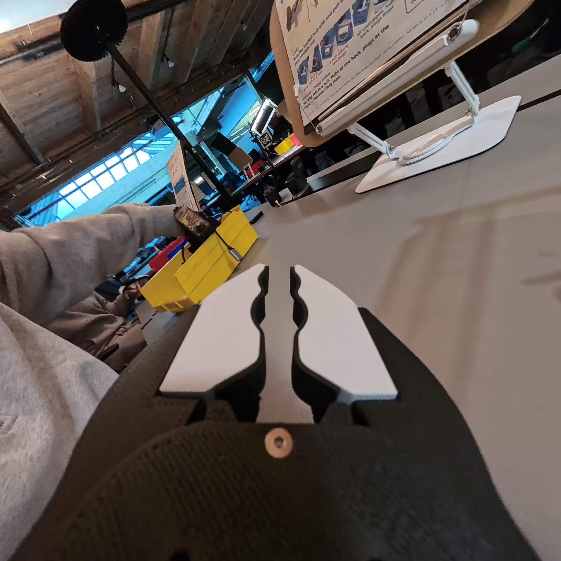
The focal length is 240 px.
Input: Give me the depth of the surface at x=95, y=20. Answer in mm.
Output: about 1269 mm
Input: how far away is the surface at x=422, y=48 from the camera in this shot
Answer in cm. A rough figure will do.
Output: about 26 cm
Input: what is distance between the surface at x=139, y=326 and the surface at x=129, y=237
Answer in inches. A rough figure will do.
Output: about 31 in
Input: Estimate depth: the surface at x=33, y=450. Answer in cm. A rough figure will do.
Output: about 19 cm
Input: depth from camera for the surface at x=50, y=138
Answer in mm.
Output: about 4529 mm
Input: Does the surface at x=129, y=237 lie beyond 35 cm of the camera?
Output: yep
